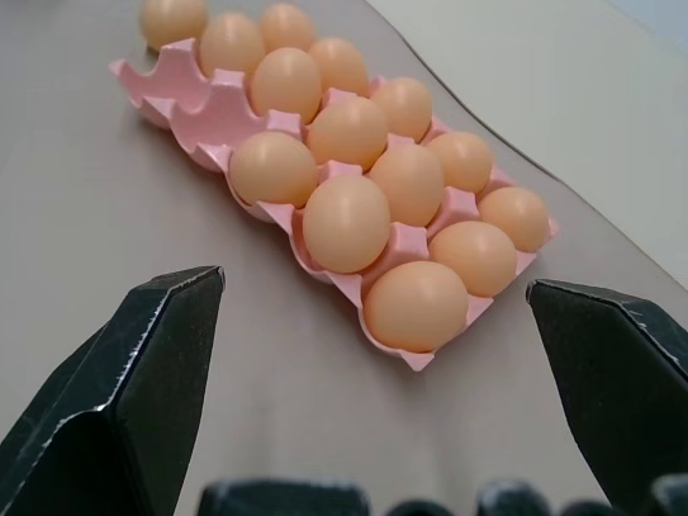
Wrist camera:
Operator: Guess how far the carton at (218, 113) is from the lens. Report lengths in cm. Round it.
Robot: 27 cm.
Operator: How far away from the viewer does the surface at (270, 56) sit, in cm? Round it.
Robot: 28 cm.
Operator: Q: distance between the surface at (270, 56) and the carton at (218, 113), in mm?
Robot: 43 mm.
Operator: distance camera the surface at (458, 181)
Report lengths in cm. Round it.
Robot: 27 cm.
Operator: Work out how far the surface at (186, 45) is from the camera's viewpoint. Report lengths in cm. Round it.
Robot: 29 cm.
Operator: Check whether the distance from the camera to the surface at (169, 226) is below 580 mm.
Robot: Yep.
